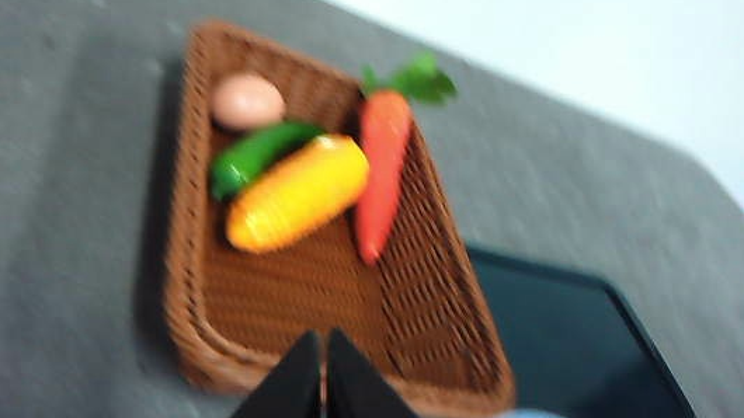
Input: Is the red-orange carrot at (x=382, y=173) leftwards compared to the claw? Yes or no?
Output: no
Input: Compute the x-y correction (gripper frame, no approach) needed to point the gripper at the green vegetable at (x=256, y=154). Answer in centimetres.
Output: The sideways and vertical offset from the gripper's axis to the green vegetable at (x=256, y=154) is 4.6 cm left and 5.3 cm down.
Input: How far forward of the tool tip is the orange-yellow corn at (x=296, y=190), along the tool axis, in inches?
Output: About 10.6 in, forward only.
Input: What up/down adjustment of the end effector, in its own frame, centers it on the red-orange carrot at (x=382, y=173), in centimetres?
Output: The up/down move of the end effector in its own frame that lines it up with the red-orange carrot at (x=382, y=173) is 7.8 cm down.
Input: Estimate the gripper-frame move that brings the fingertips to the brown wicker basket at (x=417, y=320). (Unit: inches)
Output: Shift 2.3 in right, 5.9 in down and 9.9 in forward.
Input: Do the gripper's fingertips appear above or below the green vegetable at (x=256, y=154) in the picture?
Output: The gripper's fingertips appear below the green vegetable at (x=256, y=154) in the picture.
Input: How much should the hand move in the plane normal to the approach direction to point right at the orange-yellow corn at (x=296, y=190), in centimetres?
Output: The sideways and vertical offset from the gripper's axis to the orange-yellow corn at (x=296, y=190) is 1.8 cm left and 6.6 cm down.
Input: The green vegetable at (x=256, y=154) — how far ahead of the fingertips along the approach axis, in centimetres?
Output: It's 30.3 cm.
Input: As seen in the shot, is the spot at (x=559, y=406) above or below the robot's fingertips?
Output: The spot at (x=559, y=406) appears below the robot's fingertips in the shot.
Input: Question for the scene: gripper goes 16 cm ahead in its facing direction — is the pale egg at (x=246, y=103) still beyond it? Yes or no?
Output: yes
